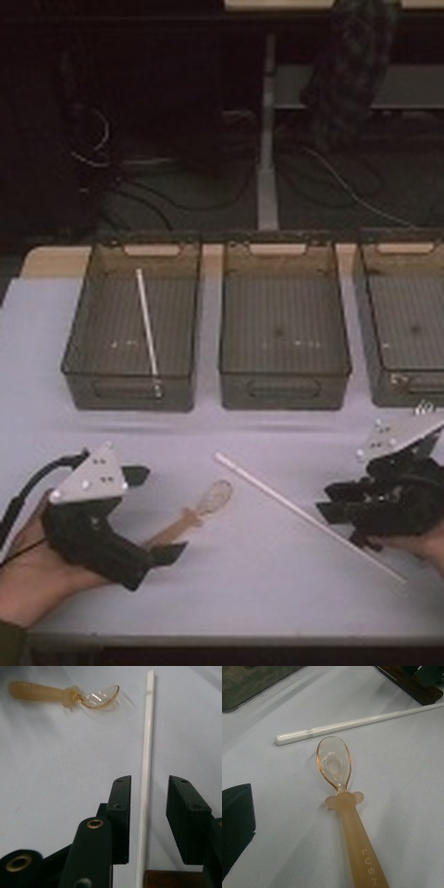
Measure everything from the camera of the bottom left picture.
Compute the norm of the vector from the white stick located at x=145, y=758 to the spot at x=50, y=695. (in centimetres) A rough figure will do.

Roughly 12 cm.

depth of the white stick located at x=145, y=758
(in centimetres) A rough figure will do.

Estimated at 16 cm.

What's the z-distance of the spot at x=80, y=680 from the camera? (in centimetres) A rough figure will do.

22 cm from the camera.

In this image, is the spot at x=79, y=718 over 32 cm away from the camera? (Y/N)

N

